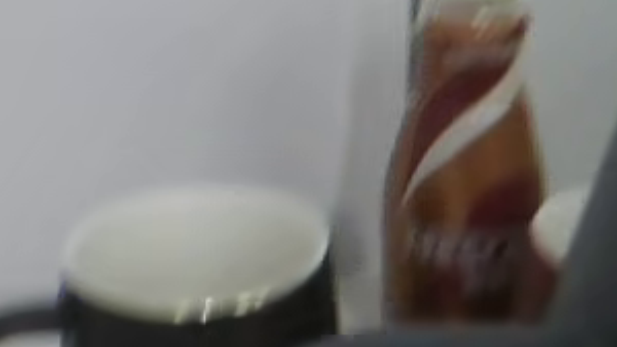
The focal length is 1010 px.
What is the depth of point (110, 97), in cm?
43.6
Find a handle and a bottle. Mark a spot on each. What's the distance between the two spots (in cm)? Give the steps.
Handle: at (40, 317), depth ~ 29.7 cm
Bottle: at (465, 183), depth ~ 34.8 cm
Gap across the image ~ 14.4 cm
Depth gap = 34.8 - 29.7 = 5.1 cm
Distance = sqrt(gap across the image**2 + depth gap**2) = sqrt(14.4**2 + 5.1**2) = 15.3 cm
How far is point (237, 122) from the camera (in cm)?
44.5
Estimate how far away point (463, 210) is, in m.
0.350
